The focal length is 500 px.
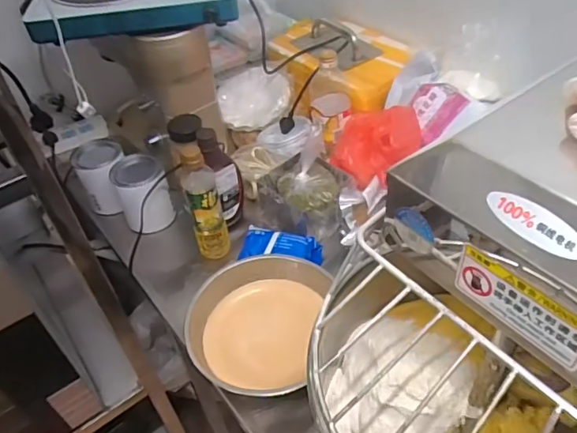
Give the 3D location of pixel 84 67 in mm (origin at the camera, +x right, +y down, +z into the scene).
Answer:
(-459, -334, 1123)

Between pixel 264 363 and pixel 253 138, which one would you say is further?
pixel 253 138

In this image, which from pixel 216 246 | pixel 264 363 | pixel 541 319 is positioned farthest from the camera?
pixel 216 246

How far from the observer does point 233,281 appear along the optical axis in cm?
80.2

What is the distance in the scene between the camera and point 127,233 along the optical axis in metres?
1.004

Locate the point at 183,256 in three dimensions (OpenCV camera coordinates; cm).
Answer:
(-21.9, 8.3, 104.3)

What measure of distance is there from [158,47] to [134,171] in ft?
0.774

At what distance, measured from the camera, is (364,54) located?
3.617 feet

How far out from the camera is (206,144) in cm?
87.4

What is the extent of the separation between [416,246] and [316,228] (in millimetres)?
522

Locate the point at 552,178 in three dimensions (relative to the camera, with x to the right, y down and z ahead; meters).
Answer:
(0.182, -0.026, 0.345)

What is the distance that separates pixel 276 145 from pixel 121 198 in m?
0.316

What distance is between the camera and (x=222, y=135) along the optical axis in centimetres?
104.4

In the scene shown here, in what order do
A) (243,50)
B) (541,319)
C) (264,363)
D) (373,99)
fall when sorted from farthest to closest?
1. (243,50)
2. (373,99)
3. (264,363)
4. (541,319)

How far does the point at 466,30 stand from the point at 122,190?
0.735 m

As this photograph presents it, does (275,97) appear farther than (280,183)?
Yes

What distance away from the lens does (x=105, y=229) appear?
3.329 ft

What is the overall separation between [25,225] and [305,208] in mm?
823

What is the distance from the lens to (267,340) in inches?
31.01

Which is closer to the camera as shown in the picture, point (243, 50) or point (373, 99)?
point (373, 99)

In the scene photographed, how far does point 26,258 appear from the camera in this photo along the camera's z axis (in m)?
1.252

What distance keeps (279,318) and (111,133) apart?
27.77 inches

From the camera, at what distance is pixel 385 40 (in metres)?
1.139
